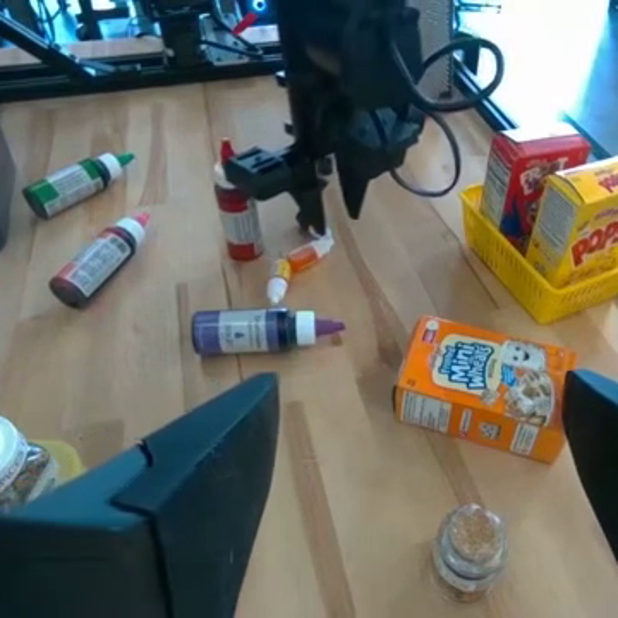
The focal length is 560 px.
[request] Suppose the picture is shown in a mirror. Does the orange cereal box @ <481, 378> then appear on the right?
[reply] no
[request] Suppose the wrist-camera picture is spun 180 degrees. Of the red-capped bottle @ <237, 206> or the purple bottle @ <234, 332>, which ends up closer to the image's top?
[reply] the purple bottle
